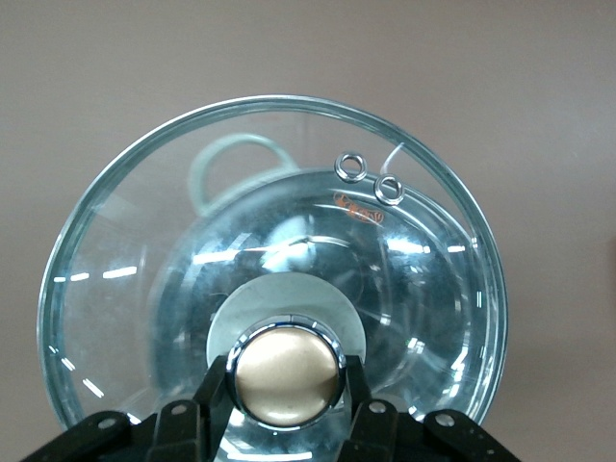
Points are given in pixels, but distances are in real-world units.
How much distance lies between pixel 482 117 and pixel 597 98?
12.8 cm

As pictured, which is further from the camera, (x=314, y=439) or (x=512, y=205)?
(x=512, y=205)

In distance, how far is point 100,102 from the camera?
13.87 inches

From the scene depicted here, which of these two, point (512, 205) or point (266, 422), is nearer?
point (266, 422)

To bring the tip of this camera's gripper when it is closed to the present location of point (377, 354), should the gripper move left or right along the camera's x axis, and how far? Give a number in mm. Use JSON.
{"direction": "right", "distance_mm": 47}

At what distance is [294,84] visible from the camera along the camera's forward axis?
0.366 m

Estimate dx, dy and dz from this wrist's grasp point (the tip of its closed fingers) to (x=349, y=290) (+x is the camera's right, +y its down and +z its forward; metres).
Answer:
(0.031, -0.033, 0.037)

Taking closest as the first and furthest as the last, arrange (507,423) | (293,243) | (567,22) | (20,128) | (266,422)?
(266,422) < (293,243) < (20,128) < (567,22) < (507,423)

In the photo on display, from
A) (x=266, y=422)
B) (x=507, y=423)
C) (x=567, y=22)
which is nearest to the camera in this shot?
(x=266, y=422)

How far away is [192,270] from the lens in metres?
0.203

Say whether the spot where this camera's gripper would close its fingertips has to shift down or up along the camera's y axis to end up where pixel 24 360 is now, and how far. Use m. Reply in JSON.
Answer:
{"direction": "down", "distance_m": 0.062}

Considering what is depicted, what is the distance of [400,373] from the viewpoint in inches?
8.13

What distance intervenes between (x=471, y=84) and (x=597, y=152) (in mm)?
158

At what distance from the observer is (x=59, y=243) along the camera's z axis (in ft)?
0.601

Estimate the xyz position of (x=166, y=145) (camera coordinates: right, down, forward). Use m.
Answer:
(-0.074, -0.046, 0.190)

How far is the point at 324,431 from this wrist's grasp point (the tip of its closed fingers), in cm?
5.5

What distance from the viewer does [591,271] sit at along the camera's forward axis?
0.407m

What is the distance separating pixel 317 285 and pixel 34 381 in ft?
1.195

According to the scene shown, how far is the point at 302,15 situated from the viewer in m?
0.361

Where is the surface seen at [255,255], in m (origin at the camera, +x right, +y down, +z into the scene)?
(-0.029, 0.011, 0.198)

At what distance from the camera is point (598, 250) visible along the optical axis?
0.406m

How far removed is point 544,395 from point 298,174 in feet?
1.331

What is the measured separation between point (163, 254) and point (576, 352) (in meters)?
0.448

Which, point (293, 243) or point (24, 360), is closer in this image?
point (293, 243)

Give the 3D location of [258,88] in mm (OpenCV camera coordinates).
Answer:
(-51, -144, 363)

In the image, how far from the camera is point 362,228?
0.200m

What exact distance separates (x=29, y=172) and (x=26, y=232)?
5.7cm
